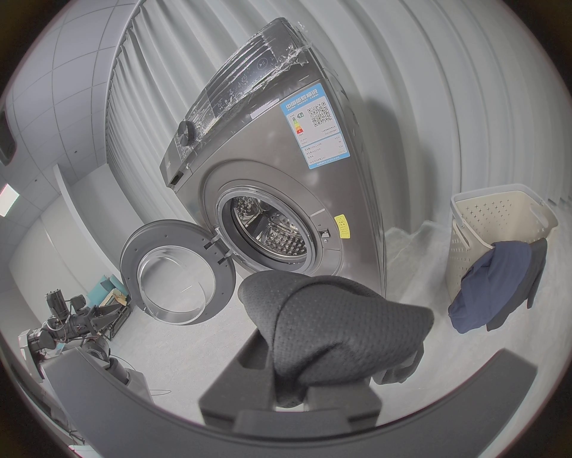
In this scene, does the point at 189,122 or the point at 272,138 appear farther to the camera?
the point at 189,122

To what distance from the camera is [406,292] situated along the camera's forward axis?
20.69 inches

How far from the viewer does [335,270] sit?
1.254ft

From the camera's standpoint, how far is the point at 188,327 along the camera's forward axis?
92.2 cm

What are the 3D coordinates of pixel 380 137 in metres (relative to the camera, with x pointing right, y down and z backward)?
(0.435, -0.420, -0.584)

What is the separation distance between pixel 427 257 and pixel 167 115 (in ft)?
6.106

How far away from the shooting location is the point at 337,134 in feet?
0.630

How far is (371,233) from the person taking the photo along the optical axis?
26.9cm

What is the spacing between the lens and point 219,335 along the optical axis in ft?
2.529

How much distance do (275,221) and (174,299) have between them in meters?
0.594

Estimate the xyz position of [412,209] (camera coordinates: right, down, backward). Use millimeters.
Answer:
(638, -101, -652)

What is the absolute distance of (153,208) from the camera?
2.055 meters

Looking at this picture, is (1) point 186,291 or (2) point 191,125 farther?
(1) point 186,291

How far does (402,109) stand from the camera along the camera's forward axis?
44.1 cm

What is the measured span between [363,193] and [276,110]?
0.189m

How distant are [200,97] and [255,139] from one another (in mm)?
161

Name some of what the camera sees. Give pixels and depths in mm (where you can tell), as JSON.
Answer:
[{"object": "laundry basket", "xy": [494, 220]}, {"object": "washing machine", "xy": [268, 149], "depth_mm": 253}, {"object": "black garment", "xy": [333, 322]}, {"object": "dark blue garment", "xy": [489, 280]}]

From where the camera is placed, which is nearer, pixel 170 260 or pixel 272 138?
pixel 272 138
